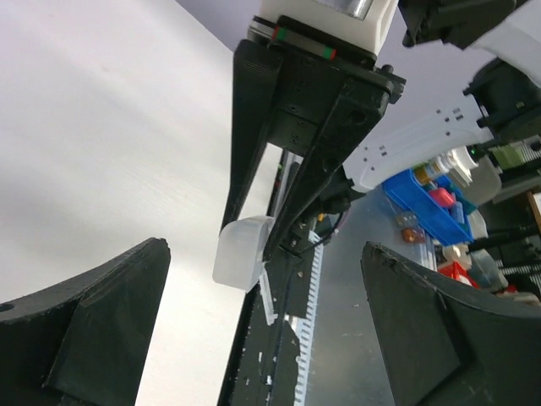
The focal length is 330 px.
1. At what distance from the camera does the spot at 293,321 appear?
52.8 centimeters
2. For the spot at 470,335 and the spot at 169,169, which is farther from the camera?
the spot at 169,169
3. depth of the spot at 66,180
38.4 centimeters
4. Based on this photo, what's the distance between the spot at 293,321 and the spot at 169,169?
30.4 centimeters
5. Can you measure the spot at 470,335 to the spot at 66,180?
42.6 centimeters
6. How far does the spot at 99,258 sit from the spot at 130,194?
9.3 centimeters
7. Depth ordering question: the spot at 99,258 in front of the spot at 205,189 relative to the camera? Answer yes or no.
yes
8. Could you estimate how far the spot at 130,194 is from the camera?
43.0 centimeters
